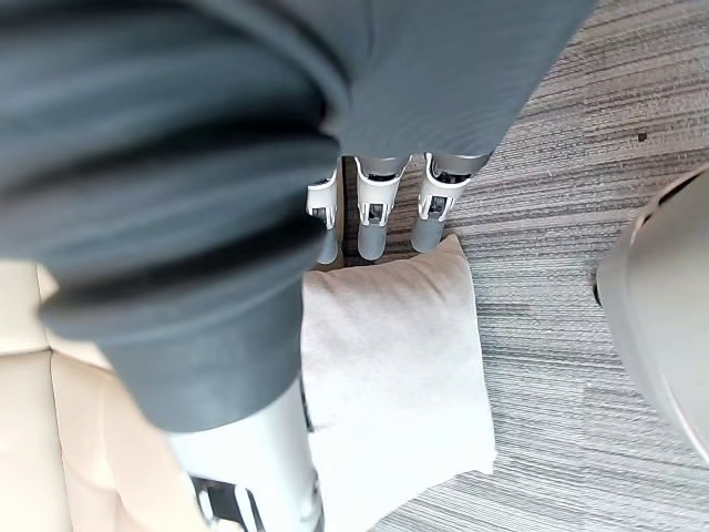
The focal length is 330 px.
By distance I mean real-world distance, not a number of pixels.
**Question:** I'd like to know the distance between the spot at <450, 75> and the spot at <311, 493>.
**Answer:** about 0.098 m

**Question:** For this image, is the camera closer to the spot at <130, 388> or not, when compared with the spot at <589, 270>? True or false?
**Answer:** true

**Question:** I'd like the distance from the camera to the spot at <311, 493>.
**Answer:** about 0.082 m

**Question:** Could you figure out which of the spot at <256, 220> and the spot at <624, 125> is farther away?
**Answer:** the spot at <624, 125>

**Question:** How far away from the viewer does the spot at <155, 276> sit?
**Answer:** about 0.051 m

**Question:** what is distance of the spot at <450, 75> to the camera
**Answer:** about 0.067 m

